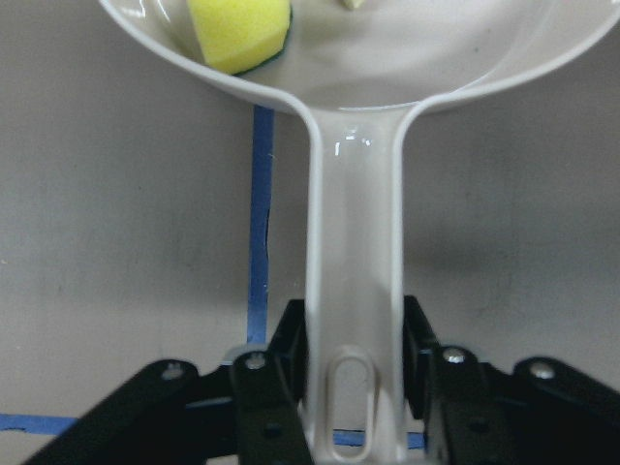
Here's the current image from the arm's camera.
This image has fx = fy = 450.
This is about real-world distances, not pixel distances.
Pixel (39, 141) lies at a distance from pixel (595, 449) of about 25 centimetres.
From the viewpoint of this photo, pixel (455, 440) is 8 centimetres away.
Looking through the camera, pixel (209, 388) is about 11 centimetres away.
